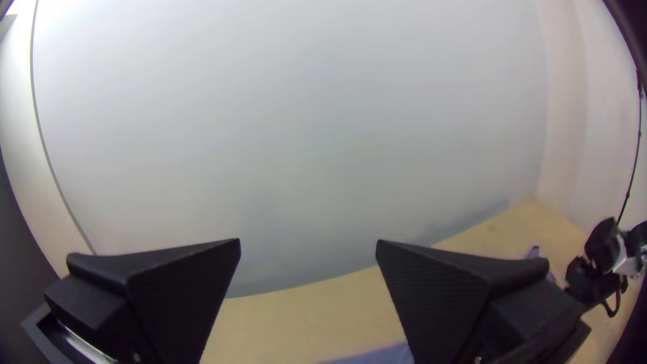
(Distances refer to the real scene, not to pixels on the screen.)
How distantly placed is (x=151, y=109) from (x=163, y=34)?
0.173m

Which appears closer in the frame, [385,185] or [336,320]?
[336,320]

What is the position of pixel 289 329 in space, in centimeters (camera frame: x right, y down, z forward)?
(-3.6, 28.9, 40.4)

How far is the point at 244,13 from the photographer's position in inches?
14.27

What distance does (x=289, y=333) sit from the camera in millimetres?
396

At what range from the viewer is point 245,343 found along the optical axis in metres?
0.383

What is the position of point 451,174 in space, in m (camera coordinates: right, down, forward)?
(0.413, -0.033, 0.576)

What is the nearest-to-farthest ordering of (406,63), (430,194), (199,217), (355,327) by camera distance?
(355,327) < (406,63) < (199,217) < (430,194)

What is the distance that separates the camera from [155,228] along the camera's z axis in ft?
1.718

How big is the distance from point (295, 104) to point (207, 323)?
0.441 m

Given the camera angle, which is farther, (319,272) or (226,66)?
(319,272)

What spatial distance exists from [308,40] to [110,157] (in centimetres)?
55.2

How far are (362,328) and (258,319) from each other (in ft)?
0.727

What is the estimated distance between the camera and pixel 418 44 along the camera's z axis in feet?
1.386

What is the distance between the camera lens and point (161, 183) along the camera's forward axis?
480 millimetres

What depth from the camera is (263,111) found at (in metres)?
0.452

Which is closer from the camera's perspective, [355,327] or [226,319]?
[355,327]

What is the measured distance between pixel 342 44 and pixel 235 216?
1.505 ft

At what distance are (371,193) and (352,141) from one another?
144 millimetres

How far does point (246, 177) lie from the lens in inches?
19.81

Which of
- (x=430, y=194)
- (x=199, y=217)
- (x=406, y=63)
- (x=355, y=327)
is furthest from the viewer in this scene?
(x=430, y=194)

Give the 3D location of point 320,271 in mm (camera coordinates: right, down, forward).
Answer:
(38, 248, 643)

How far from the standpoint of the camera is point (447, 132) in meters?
0.521
